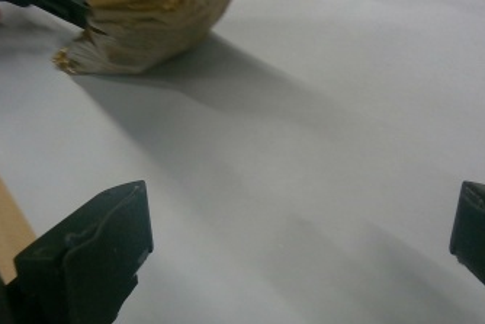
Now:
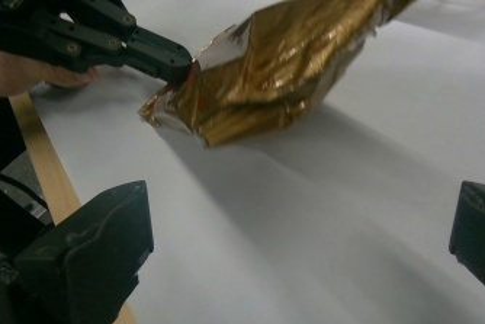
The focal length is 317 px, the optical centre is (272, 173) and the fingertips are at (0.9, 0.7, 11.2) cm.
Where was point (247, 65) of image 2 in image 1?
out of view
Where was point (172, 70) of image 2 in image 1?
[85, 12]
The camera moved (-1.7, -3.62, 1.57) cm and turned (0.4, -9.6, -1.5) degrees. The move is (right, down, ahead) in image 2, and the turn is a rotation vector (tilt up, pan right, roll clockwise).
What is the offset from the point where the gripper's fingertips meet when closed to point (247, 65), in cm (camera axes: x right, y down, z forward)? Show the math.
In image 1: out of view, so can't triangulate
Depth ≈ 12.0 cm
Right of the camera = (x - centre x) · depth / focal length = (247 - 272) · 12.0 / 317 = -0.9 cm
Down from the camera = (y - centre y) · depth / focal length = (65 - 173) · 12.0 / 317 = -4.1 cm
From the fingertips = (right, down, depth) - fingertips = (-0.9, -4.1, 12.0) - (0.9, 0.7, 11.2) = (-1.8, -4.8, 0.8) cm
Would the fingertips close on that exact spot? no
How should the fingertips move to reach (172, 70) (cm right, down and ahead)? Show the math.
In image 1: (85, 12)
Lens distortion: small
Corrected for the turn = (85, 12) rotated by (-0.4, 9.6, 1.5) degrees = (155, 23)
Disparity in y = 23 - 70 = -47 px
Pixels from centre = 23 - 173 = -150 px
Depth = (focal length · move down - pixels from centre · move ahead) / disparity = (317 · (-3.62) - (-150) · 1.57) / (-47) = (-1147.54 - (-235.5)) / (-47) = -912.04 / (-47) = 19.4 cm
Right of the camera = (x - centre x) · depth / focal length = (172 - 272) · 19.4 / 317 = -6.1 cm
Down from the camera = (y - centre y) · depth / focal length = (70 - 173) · 19.4 / 317 = -6.3 cm
From the fingertips = (right, down, depth) - fingertips = (-6.1, -6.3, 19.4) - (0.9, 0.7, 11.2) = (-7.0, -7.0, 8.2) cm
Would the fingertips close on that exact spot? no
